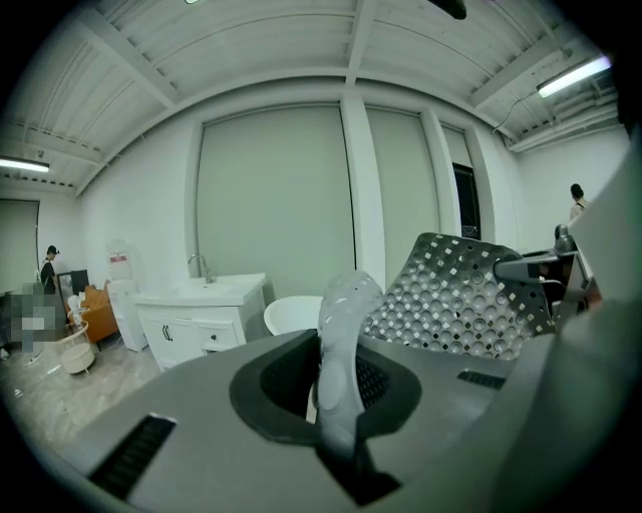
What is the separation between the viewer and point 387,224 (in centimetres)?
141.6

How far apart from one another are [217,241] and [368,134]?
180.1 centimetres

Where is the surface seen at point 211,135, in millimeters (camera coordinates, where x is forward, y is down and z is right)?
(1220, -1366, -1225)

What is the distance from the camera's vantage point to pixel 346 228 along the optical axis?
141.1 cm

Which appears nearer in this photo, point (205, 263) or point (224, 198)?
point (205, 263)

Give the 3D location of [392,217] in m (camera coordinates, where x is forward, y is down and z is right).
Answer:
(1.414, -0.388, 0.730)

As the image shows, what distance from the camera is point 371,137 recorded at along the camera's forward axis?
1.193 meters

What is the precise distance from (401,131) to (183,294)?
259.7 cm

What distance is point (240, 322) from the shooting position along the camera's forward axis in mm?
762

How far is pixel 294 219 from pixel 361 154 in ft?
2.837

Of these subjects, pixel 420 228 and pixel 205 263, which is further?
pixel 420 228

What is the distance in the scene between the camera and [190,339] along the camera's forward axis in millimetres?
763

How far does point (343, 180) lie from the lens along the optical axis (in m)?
1.371

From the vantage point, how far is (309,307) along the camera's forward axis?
116.8cm

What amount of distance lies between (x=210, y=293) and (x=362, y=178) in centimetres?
146.8

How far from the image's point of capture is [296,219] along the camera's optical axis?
1.363 meters

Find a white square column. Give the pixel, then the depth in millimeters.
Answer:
[356,201], 1279 millimeters
